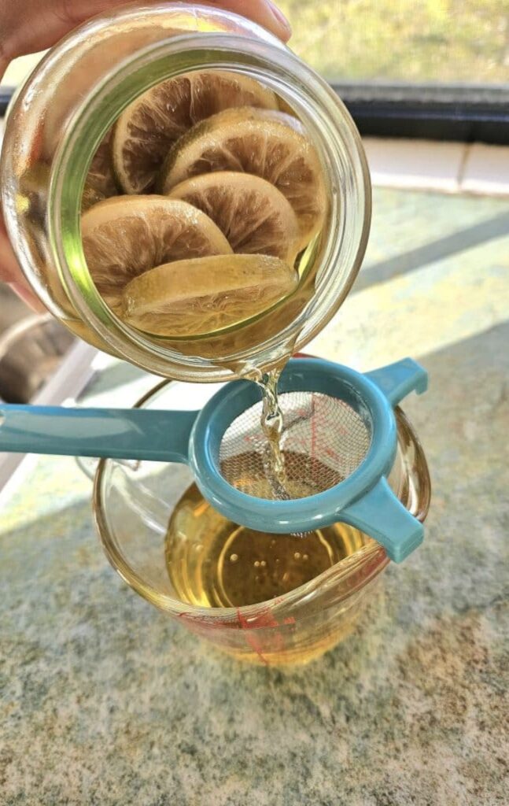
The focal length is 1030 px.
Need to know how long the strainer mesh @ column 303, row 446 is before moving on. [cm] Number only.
4.8

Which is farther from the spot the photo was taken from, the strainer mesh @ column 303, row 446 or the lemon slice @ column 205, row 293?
strainer mesh

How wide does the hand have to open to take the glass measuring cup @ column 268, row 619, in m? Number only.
0.082

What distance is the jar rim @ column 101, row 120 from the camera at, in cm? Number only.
25.1

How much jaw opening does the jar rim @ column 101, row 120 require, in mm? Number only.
82

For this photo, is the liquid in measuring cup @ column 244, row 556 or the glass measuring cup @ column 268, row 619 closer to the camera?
glass measuring cup

